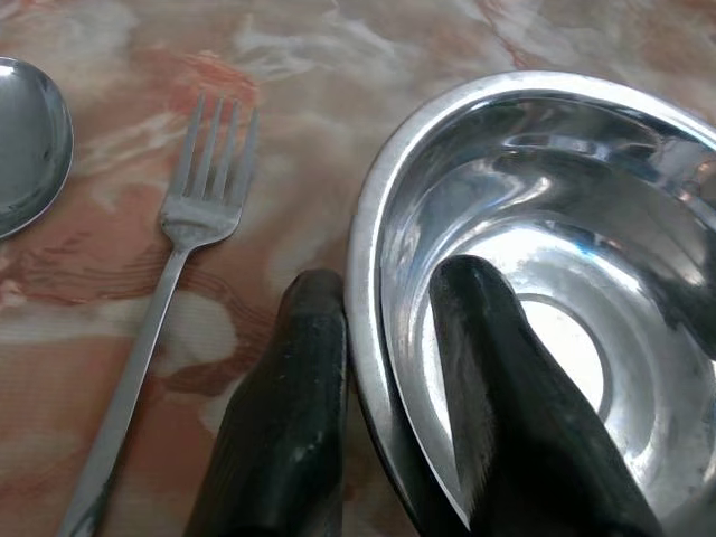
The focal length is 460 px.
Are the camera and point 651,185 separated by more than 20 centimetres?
no

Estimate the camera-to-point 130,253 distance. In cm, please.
around 12.6 centimetres

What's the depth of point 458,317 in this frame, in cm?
around 8.1 centimetres

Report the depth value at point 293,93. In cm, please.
around 18.0 centimetres

